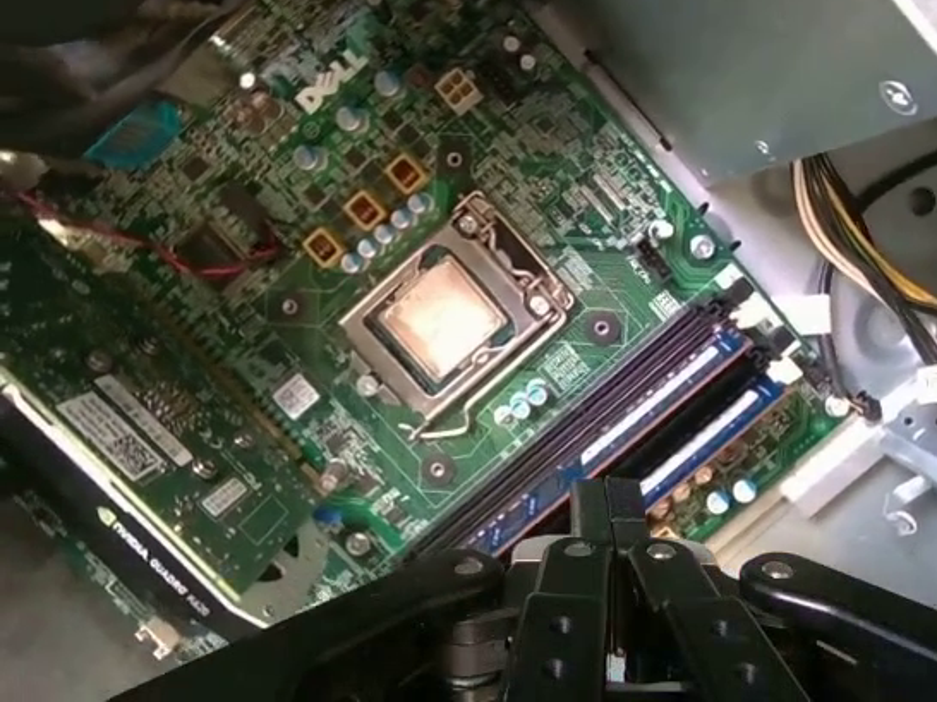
(1) gripper aperture needed for the square silver processor near column 474, row 302? In cm, please. Leave out the unit.
Solution: 6.7
(2) What's the camera depth reading for the motherboard near column 374, row 289? In cm, please. Leave out the unit.
Solution: 22.6
